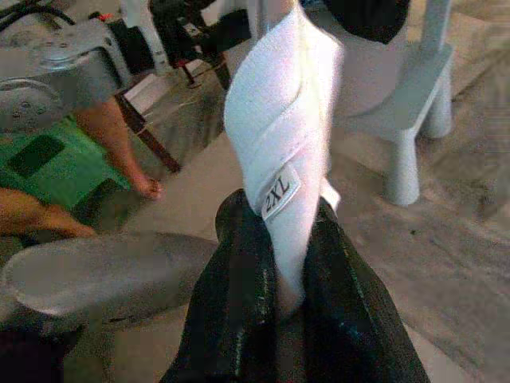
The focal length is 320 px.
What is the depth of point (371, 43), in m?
0.524
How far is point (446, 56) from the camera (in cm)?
74.3
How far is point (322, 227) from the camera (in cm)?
6.8
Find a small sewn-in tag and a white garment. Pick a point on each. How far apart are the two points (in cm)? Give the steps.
Small sewn-in tag: pixel (285, 183), depth ≈ 6.7 cm
White garment: pixel (280, 97), depth ≈ 6.8 cm
Gap across the image ≈ 1.8 cm
Depth gap = 6.8 - 6.7 = 0.1 cm
Straight-line distance = √(gap across the image² + depth gap²) = √(1.8² + 0.1²) = 1.8 cm
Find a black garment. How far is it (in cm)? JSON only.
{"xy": [376, 20], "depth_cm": 45.5}
